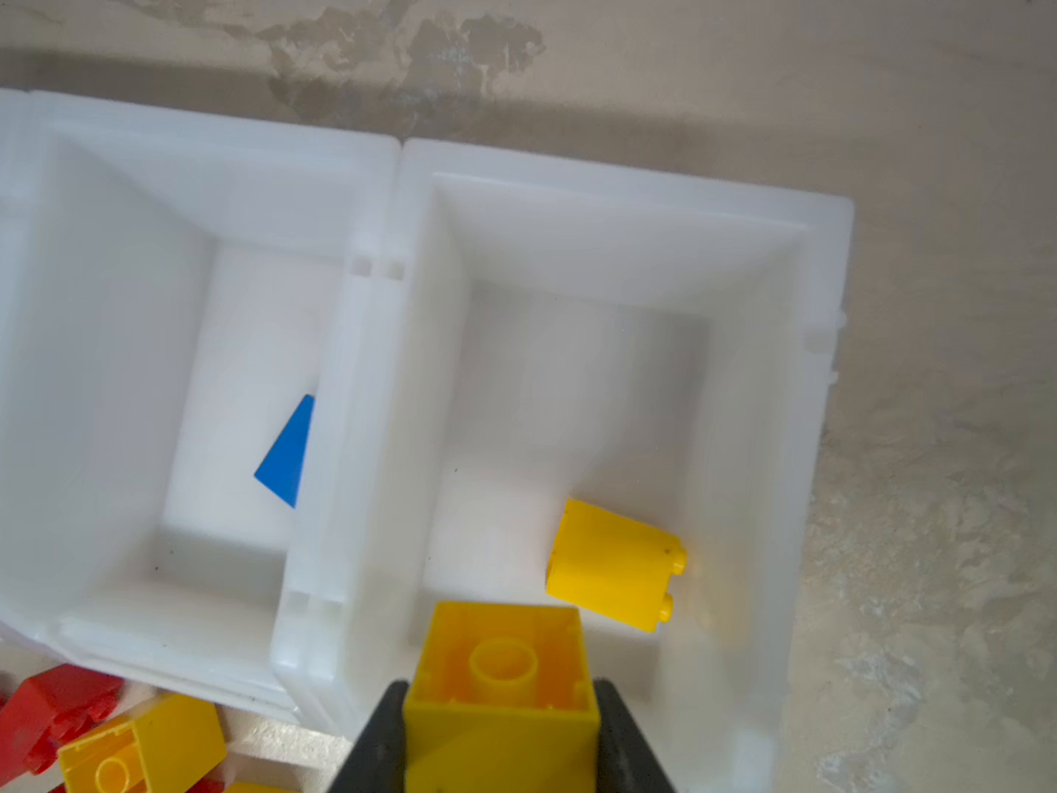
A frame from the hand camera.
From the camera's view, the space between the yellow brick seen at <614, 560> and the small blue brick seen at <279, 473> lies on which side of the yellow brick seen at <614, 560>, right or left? Left
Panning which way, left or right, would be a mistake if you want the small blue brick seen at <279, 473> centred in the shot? Right
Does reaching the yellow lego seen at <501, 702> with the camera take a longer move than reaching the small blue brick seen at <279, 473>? No
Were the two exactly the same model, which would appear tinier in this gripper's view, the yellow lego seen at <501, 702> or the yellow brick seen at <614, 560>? The yellow brick
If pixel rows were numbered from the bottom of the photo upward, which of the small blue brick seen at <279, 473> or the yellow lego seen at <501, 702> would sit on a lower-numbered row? The yellow lego
